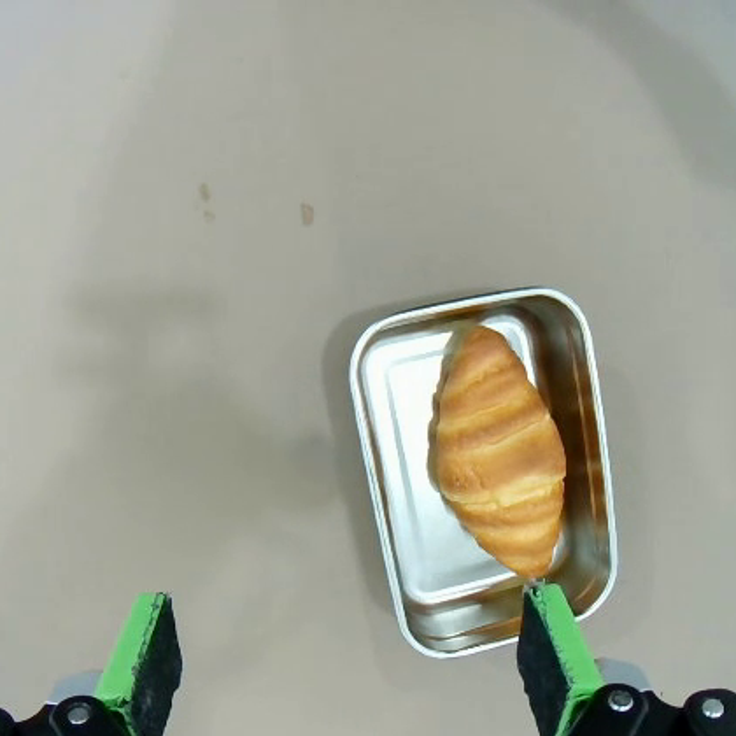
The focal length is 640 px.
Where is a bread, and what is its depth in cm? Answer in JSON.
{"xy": [500, 456], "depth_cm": 32.0}
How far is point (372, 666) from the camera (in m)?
0.38
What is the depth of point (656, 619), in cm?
39.2
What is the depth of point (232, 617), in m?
0.37
